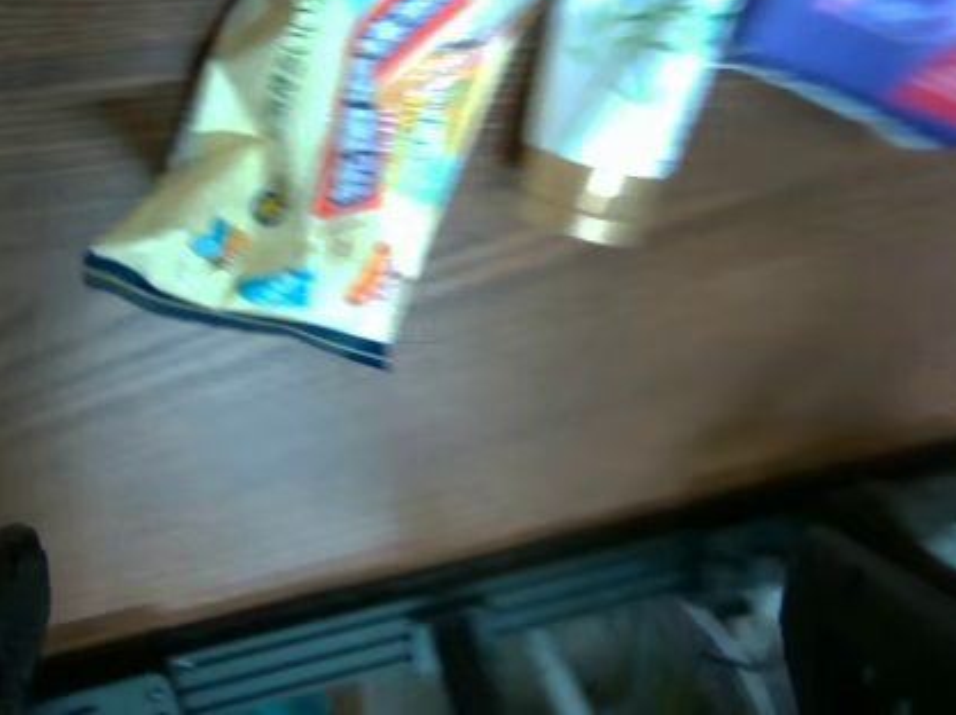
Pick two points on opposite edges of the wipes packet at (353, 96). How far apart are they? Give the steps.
Real span ≈ 9.4 cm
Opposite edges: (215, 37), (468, 145)
Span in pixels = √((468 − 215)² + (145 − 37)²) = 275 px
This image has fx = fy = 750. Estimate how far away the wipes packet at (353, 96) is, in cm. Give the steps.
Depth = focal length × real span / span in pixels = 750 × 9.4 / 275 = 25.6 cm
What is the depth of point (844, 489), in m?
0.443
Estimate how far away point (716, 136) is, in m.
0.319
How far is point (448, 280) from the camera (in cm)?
32.4
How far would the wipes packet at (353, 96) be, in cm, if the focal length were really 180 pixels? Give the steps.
Depth = focal length × real span / span in pixels = 180 × 9.4 / 275 = 6.2 cm
